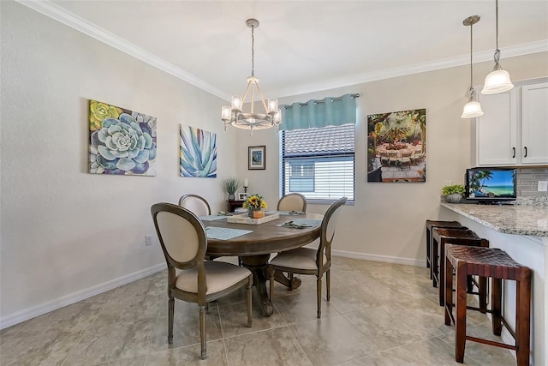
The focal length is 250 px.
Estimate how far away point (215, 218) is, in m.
2.585
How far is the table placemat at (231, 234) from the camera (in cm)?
190.1
